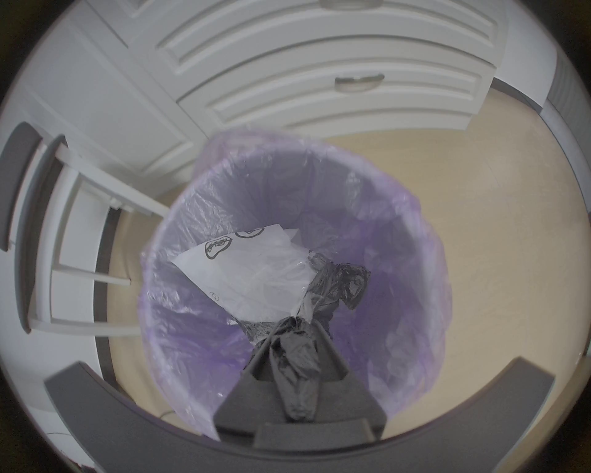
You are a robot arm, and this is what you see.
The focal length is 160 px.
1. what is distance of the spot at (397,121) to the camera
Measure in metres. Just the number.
0.335
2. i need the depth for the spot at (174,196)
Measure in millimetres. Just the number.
537
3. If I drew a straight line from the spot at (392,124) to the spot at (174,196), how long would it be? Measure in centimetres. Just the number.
79.8
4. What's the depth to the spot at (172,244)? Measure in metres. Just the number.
0.134
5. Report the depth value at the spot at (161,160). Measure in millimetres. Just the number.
396
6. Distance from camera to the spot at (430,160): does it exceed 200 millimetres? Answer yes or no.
Yes.
